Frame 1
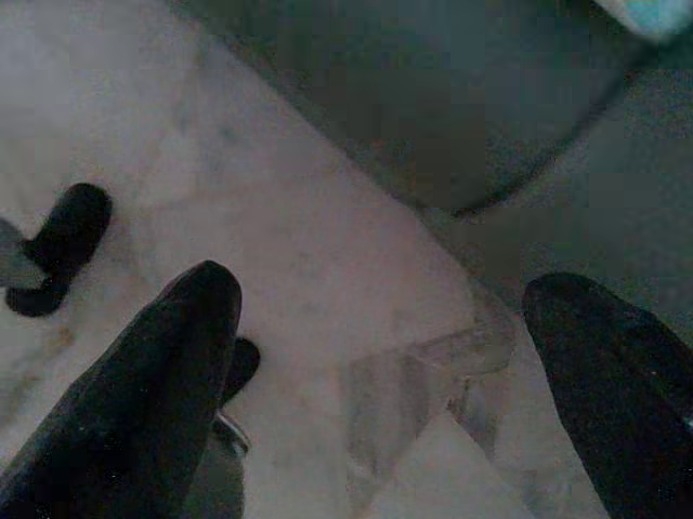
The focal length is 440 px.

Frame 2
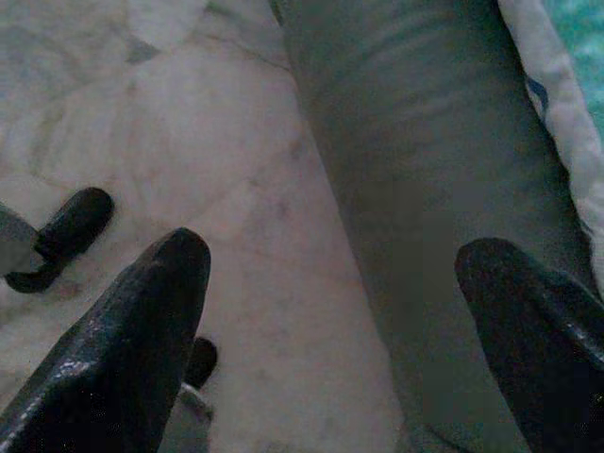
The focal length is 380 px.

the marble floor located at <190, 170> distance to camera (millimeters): 682
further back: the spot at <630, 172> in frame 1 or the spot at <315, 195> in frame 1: spot at <315, 195> in frame 1
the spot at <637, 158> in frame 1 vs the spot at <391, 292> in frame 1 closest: spot at <637, 158> in frame 1
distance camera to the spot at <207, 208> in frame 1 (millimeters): 654
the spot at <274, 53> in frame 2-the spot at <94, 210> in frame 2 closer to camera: spot at <94, 210> in frame 2
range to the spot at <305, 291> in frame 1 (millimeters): 678
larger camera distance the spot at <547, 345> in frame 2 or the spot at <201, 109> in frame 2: spot at <201, 109> in frame 2
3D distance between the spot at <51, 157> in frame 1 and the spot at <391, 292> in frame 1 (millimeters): 534
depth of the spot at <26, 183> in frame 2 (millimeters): 632
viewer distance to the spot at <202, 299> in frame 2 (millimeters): 97
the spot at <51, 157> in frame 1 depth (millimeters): 612
